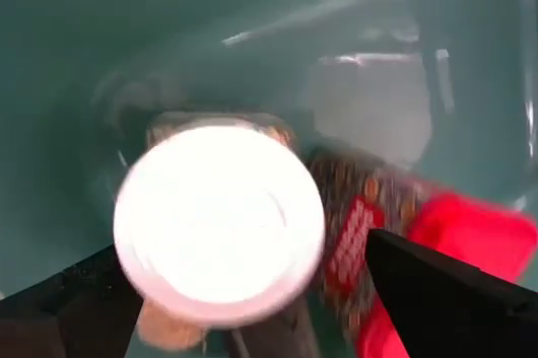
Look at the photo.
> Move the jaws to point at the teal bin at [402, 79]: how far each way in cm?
7.7 to the right / 4.9 up
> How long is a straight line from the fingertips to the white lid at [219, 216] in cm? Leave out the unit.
4.6
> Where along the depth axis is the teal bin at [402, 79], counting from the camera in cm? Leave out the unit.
16.6
